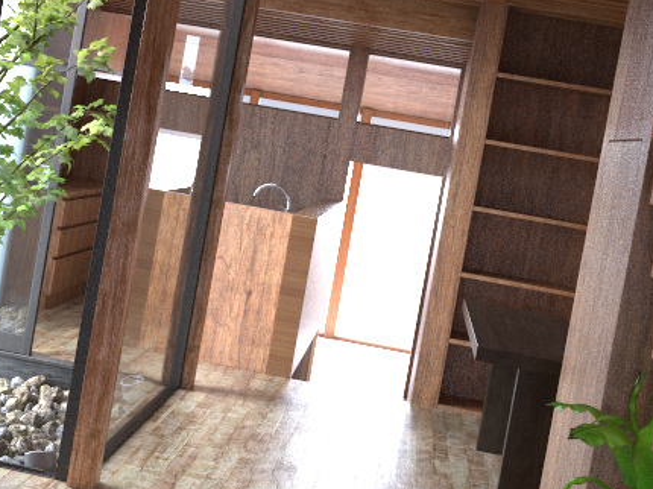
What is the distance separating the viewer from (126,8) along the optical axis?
10082 millimetres

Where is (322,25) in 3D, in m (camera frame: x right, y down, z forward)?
(-0.03, -1.41, 8.61)

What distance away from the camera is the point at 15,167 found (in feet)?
19.4

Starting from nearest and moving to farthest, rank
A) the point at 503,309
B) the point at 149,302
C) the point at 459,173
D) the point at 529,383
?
the point at 529,383 < the point at 149,302 < the point at 503,309 < the point at 459,173

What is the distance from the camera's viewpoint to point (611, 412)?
3878 mm

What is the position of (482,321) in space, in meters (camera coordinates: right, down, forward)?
(0.69, 0.34, 6.10)

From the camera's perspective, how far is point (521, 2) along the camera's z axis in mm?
7482

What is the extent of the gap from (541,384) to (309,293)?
292cm

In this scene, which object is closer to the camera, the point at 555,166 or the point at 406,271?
the point at 555,166

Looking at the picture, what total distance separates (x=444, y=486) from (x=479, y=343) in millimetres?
917

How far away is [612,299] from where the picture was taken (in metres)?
3.99

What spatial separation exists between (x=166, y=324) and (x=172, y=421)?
18.1 inches

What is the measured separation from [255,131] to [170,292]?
4039 mm

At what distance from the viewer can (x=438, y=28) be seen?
7996 mm

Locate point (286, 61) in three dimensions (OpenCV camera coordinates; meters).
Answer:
(-0.31, -1.39, 10.20)

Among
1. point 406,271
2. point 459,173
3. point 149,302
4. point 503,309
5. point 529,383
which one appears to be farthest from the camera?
point 406,271

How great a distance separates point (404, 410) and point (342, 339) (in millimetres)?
5001

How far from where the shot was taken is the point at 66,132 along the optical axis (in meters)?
5.81

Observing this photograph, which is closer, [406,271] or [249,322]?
[249,322]

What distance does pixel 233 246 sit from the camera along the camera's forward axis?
305 inches

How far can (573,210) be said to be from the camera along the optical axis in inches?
314

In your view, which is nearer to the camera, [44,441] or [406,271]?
[44,441]

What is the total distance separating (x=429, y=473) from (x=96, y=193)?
4077 mm
